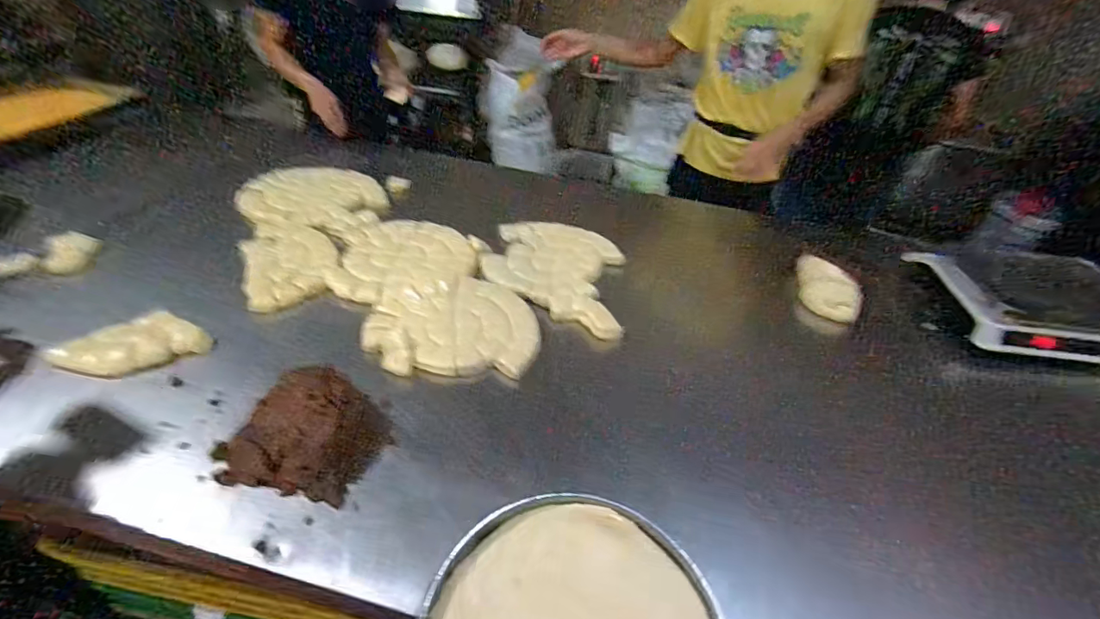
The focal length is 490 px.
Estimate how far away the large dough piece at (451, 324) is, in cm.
92.0
